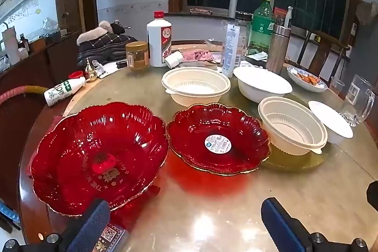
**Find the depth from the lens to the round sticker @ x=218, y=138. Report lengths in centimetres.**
29.7 centimetres

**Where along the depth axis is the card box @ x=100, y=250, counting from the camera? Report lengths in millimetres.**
168 millimetres

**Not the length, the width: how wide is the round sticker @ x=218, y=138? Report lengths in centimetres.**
4.4 centimetres

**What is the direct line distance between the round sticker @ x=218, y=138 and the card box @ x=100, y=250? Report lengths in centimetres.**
24.3 centimetres

